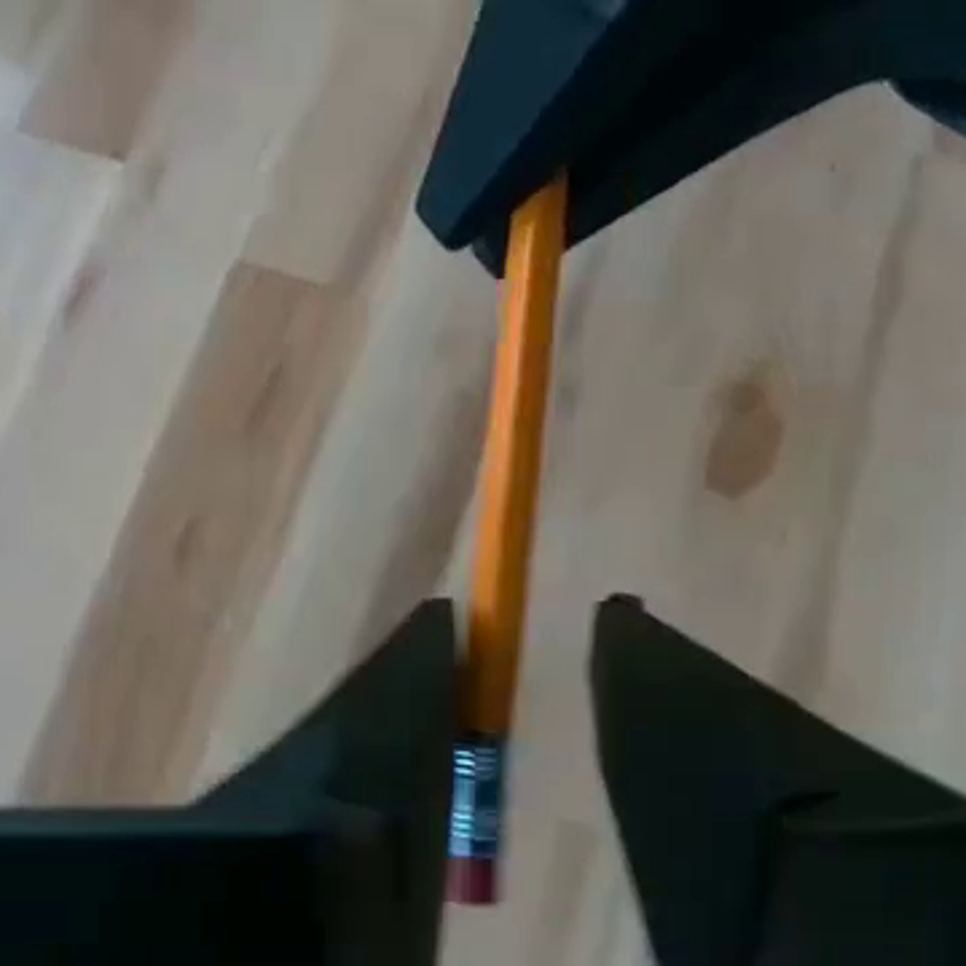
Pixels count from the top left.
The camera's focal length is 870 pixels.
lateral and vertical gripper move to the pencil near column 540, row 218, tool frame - left 0.1 cm, up 5.0 cm
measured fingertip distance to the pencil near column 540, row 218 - 5.2 cm
